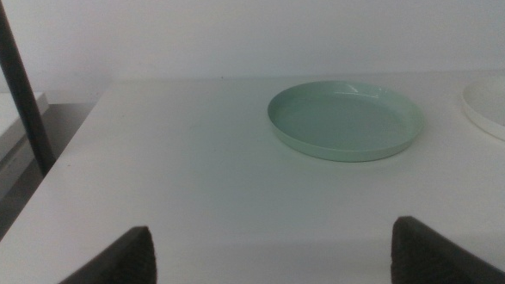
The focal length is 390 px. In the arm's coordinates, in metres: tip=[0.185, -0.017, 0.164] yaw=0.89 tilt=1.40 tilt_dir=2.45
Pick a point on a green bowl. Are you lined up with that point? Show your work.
Green bowl: pixel (345, 120)
Spot straight below the gripper: below the picture
Error right in the picture ≈ 0.109 m
Error up in the picture ≈ 0.363 m
Picture right, in the arm's axes = (cos(yaw), sin(yaw)) = (cos(0.89), sin(0.89)) = (0.629, 0.777)
Picture up, in the arm's axes = (-sin(yaw), cos(yaw)) = (-0.777, 0.629)
Move = error right × picture right + error up × picture up = 0.109 × (0.629, 0.777) + 0.363 × (-0.777, 0.629) = (-0.213, 0.313) m
New position = tip + move = (0.185, -0.017) + (-0.213, 0.313) = (-0.028, 0.296) m
Length of the move = √((-0.213)² + 0.313²) = 0.379 m
Lined up (within 0.02 m)? 0.379 ≥ 0.02, so no
